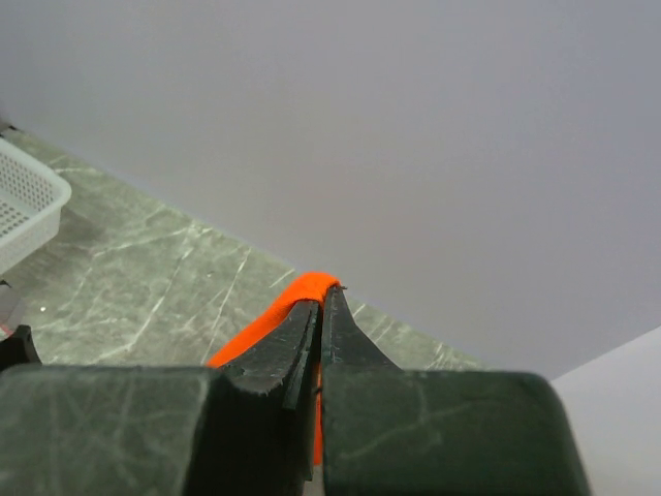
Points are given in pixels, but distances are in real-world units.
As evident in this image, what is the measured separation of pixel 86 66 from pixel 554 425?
79.2 cm

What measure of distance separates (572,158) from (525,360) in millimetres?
409

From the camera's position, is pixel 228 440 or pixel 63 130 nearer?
pixel 228 440

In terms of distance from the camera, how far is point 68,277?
65.8cm

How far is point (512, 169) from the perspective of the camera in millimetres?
485

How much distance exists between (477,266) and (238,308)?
15.77 inches

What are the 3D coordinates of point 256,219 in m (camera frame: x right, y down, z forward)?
(-0.147, -0.047, 0.730)

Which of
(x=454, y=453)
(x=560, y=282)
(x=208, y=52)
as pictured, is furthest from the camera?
(x=560, y=282)

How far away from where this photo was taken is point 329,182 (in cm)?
60.8

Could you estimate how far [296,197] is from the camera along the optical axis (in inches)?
25.84

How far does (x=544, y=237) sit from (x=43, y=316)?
736 mm

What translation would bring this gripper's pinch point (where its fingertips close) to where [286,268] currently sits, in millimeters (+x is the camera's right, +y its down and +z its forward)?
(-93, 24, 625)

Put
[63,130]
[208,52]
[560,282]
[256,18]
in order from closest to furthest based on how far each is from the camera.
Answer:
[256,18]
[208,52]
[560,282]
[63,130]

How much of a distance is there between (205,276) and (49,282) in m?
0.240

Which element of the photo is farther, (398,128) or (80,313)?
(80,313)

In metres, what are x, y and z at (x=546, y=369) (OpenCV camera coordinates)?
(0.367, 0.218, 0.710)

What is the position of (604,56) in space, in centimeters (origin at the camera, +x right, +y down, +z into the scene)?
(25.1, -17.8, 37.8)

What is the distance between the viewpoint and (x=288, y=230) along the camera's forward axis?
72.0cm

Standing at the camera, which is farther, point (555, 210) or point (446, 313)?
point (446, 313)

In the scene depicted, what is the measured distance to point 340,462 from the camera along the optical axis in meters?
0.030

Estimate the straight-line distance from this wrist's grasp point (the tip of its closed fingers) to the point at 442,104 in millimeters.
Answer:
383

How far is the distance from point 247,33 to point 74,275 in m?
0.477

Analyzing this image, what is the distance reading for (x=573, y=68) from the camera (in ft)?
1.292

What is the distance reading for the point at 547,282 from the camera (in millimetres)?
580

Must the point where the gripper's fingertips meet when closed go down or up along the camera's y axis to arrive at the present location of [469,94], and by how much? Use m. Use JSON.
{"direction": "up", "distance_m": 0.185}

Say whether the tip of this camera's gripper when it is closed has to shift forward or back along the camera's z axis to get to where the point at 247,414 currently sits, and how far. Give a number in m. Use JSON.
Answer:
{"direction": "back", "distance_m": 0.104}

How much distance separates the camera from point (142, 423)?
31 mm
